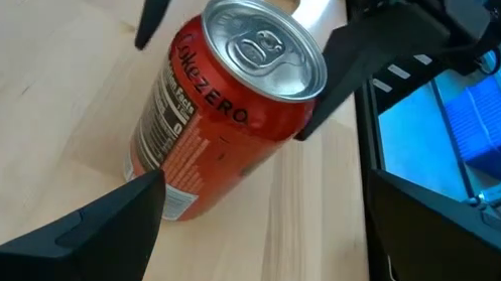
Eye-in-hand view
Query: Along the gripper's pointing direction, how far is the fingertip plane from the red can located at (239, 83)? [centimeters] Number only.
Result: 1.7
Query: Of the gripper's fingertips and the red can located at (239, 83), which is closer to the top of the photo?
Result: the red can located at (239, 83)
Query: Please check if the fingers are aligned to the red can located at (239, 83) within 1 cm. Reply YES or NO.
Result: NO
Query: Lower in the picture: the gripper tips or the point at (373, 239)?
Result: the point at (373, 239)
